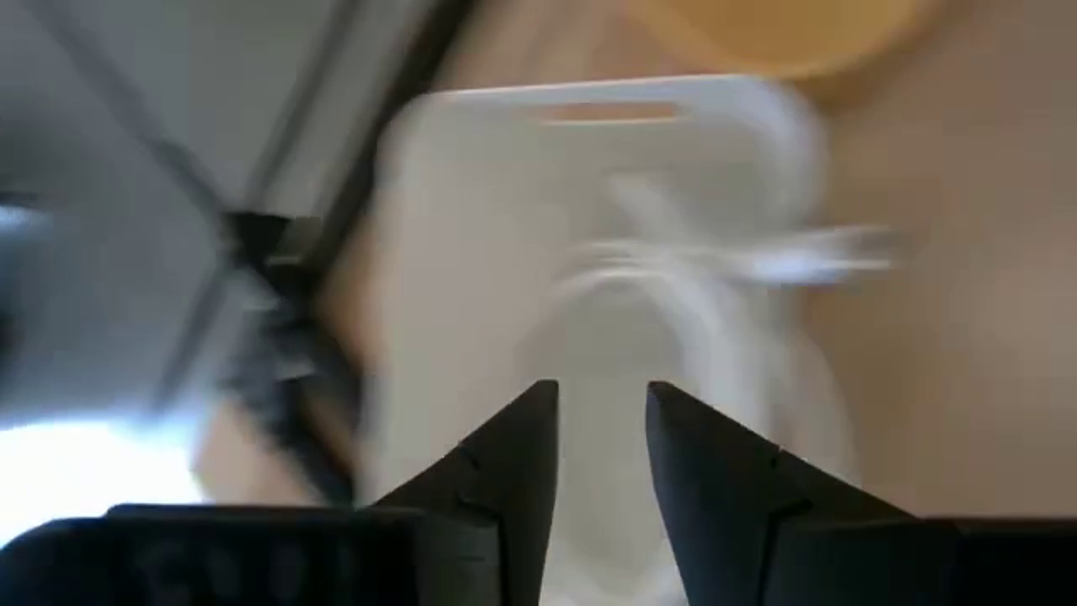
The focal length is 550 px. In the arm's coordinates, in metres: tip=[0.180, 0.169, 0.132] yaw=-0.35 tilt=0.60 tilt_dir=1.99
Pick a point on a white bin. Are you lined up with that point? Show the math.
White bin: pixel (507, 202)
Where the gripper would land if it went straight down: (702, 374)
Offset right in the image ≈ -0.068 m
Offset up in the image ≈ 0.069 m
Image right, in the arm's axes = (cos(yaw), sin(yaw)) = (cos(-0.35), sin(-0.35)) = (0.939, -0.343)
Image up, in the arm's axes = (-sin(yaw), cos(yaw)) = (0.343, 0.939)
Move = offset right × image right + offset up × image up = -0.068 × (0.939, -0.343) + 0.069 × (0.343, 0.939) = (-0.040, 0.088) m
Target = tip + move = (0.180, 0.169) + (-0.040, 0.088) = (0.140, 0.257) m
Distance to move = √((-0.040)² + 0.088²) = 0.097 m
Lined up (within 0.02 m)? 0.097 ≥ 0.02, so no
